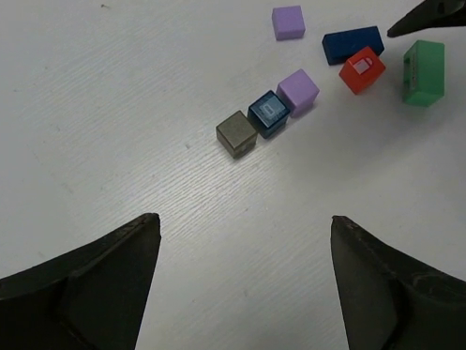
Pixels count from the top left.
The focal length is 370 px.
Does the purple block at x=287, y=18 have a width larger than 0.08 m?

No

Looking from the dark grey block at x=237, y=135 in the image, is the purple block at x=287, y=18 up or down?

Up

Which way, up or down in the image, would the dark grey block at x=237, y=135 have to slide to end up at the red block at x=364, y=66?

Up

